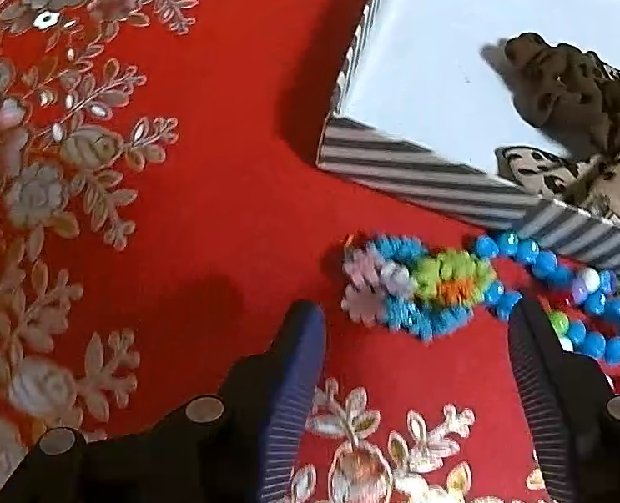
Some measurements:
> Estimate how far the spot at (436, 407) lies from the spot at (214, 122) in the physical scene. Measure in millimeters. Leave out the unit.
135
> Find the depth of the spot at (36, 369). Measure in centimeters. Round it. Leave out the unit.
16
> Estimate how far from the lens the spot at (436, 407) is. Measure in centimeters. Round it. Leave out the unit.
17
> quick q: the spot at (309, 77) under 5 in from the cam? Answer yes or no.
No.
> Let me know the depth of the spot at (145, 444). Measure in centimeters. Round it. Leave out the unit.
8
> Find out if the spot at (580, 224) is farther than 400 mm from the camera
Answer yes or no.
No.
